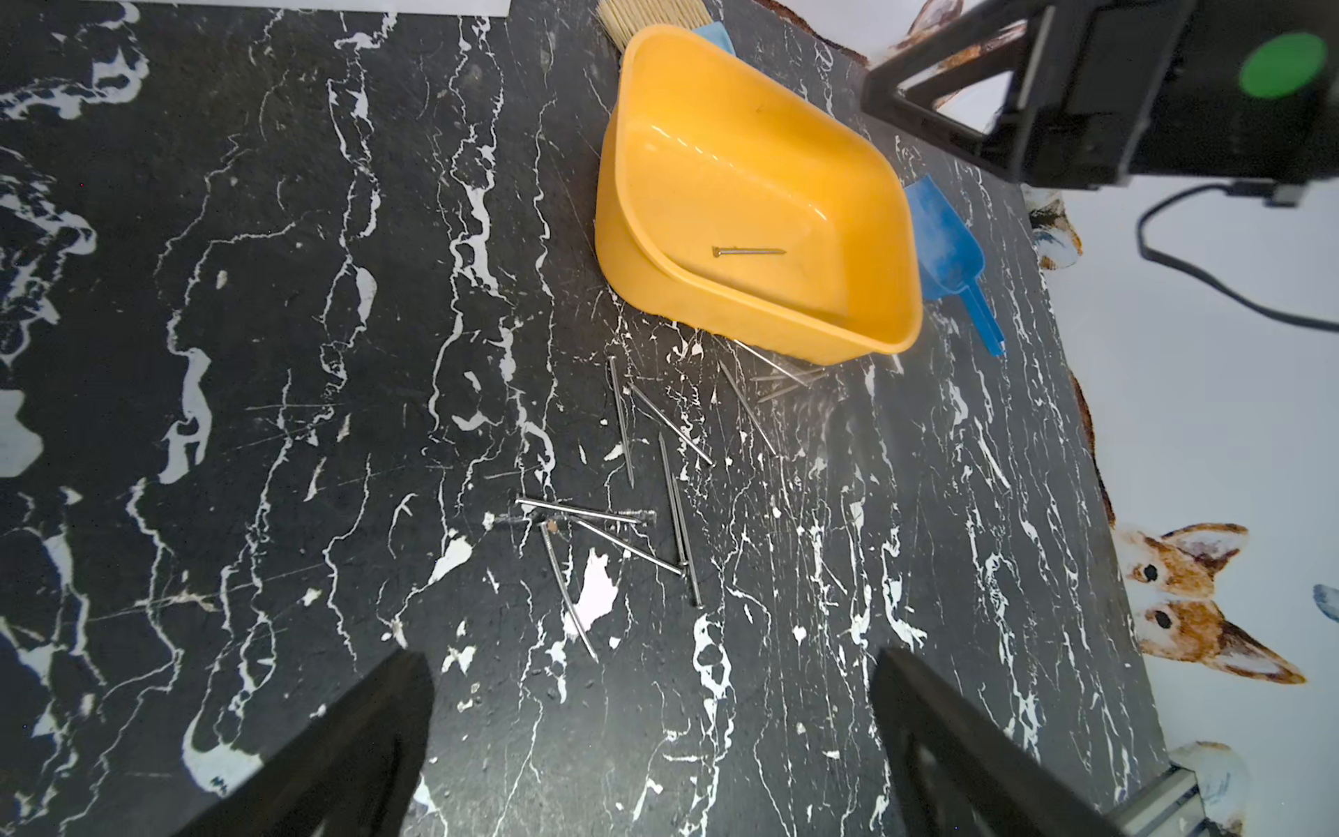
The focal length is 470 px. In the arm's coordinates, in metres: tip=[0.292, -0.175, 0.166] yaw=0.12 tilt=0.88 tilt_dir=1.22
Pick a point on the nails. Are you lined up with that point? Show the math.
Nails: at (579, 510)
Going straight down, the gripper lands at: (500, 605)
Gap right in the picture ≈ 0.036 m
Gap up in the picture ≈ 0.043 m
Picture right, in the arm's axes = (cos(yaw), sin(yaw)) = (cos(0.12), sin(0.12)) = (0.993, 0.120)
Picture up, in the arm's axes = (-sin(yaw), cos(yaw)) = (-0.120, 0.993)
Move = gap right * picture right + gap up * picture up = 0.036 * (0.993, 0.120) + 0.043 * (-0.120, 0.993) = (0.031, 0.047) m
New position = tip + move = (0.292, -0.175) + (0.031, 0.047) = (0.323, -0.128) m
Distance to move = sqrt(0.031^2 + 0.047^2) = 0.056 m
Lined up (within 0.02 m)? 0.056 >= 0.02, so no
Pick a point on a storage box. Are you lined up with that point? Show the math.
Storage box: at (615, 240)
Going straight down, the gripper lands at: (500, 605)
Gap right in the picture ≈ 0.036 m
Gap up in the picture ≈ 0.175 m
Picture right, in the arm's axes = (cos(yaw), sin(yaw)) = (cos(0.12), sin(0.12)) = (0.993, 0.120)
Picture up, in the arm's axes = (-sin(yaw), cos(yaw)) = (-0.120, 0.993)
Move = gap right * picture right + gap up * picture up = 0.036 * (0.993, 0.120) + 0.175 * (-0.120, 0.993) = (0.015, 0.178) m
New position = tip + move = (0.292, -0.175) + (0.015, 0.178) = (0.307, 0.003) m
Distance to move = sqrt(0.015^2 + 0.178^2) = 0.179 m
Lined up (within 0.02 m)? 0.179 >= 0.02, so no
